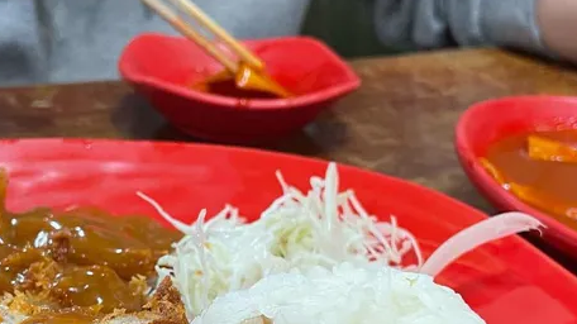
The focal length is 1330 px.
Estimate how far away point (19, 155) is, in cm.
43.9
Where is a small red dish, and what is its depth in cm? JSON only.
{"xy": [228, 114], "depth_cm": 48.4}
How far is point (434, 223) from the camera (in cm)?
42.5
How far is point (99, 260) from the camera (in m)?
0.378
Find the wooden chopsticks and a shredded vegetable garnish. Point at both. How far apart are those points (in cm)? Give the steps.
Wooden chopsticks: pixel (172, 4), depth ≈ 52.2 cm
Shredded vegetable garnish: pixel (305, 239), depth ≈ 41.0 cm
Gap in the image plane ≈ 10.7 cm
Depth gap = 52.2 - 41.0 = 11.2 cm
Straight-line distance = √(gap in the image plane² + depth gap²) = √(10.7² + 11.2²) = 15.5 cm
